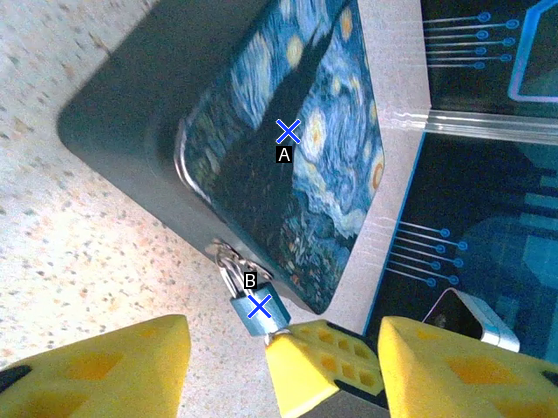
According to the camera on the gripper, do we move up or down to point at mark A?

Up

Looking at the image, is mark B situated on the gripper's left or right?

Left

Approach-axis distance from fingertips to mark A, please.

Around 6.6 cm

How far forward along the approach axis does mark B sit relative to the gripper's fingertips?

Around 6.0 cm

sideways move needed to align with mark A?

0.1 cm right

